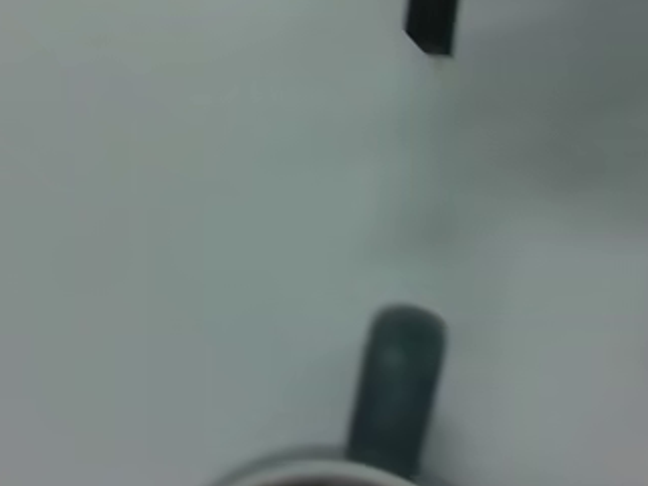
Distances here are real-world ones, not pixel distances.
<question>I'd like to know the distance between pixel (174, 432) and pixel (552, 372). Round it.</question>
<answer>Roughly 10 centimetres.</answer>
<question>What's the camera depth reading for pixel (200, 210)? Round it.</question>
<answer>Roughly 34 centimetres.</answer>
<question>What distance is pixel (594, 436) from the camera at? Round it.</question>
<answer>Roughly 32 centimetres.</answer>
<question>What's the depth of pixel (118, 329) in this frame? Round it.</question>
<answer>Roughly 33 centimetres.</answer>
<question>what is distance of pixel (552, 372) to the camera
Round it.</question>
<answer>Roughly 33 centimetres.</answer>
